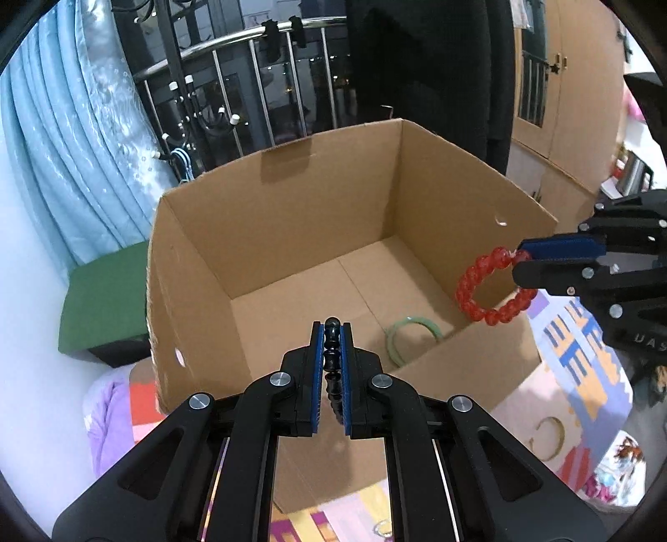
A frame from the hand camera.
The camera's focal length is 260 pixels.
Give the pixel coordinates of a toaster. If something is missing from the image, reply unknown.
unknown
How long would a straight line from the open cardboard box at pixel [417, 175] to point [144, 99] be? In cm, please. Roughly is fine. Say it as you would aloud. If something is missing from the image, reply unknown.
Eighty-eight centimetres
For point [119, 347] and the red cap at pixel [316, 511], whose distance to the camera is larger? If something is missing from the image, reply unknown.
unknown
